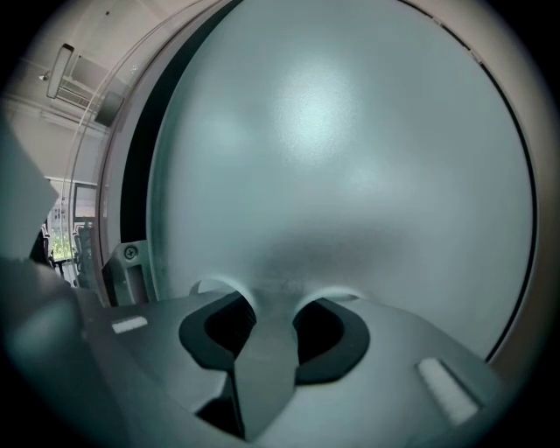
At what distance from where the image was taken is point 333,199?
9.4 cm

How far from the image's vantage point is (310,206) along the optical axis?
9.5cm

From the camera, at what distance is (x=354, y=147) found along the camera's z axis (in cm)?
8.7

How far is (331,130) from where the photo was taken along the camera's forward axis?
8.5 centimetres
